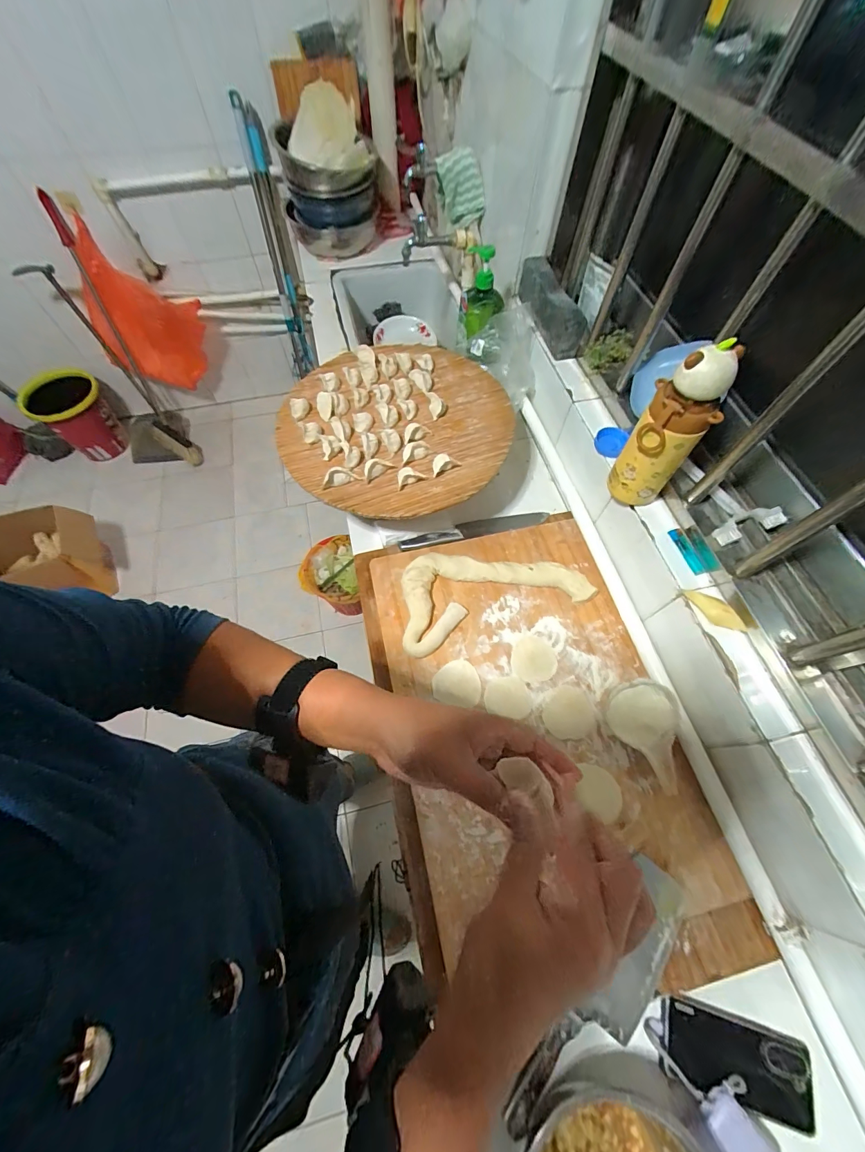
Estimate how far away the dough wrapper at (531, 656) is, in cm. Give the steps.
Endpoints: (533, 634), (533, 685)
Physical size ~ 8.4 cm
Size in pixels = 685 - 634 = 51 px
Focal length ~ 400 px
Depth = focal length * physical size / size in pixels = 400 * 8.4 / 51 = 65.9 cm
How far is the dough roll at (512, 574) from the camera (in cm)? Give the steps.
Endpoints: (402, 644), (587, 579)
Physical size ~ 33.9 cm
Size in pixels = sqrt((587 - 402)**2 + (644 - 579)**2) = 196 px
Depth = focal length * physical size / size in pixels = 400 * 33.9 / 196 = 69.2 cm
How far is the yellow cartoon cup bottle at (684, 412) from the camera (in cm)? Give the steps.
Endpoints: (740, 344), (611, 497)
Physical size ~ 26.6 cm
Size in pixels = sqrt((740 - 611)**2 + (497 - 344)**2) = 200 px
Depth = focal length * physical size / size in pixels = 400 * 26.6 / 200 = 53.2 cm
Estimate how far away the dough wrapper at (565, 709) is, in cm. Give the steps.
Endpoints: (540, 712), (597, 712)
Physical size ~ 8.7 cm
Size in pixels = 597 - 540 = 57 px
Depth = focal length * physical size / size in pixels = 400 * 8.7 / 57 = 61.1 cm
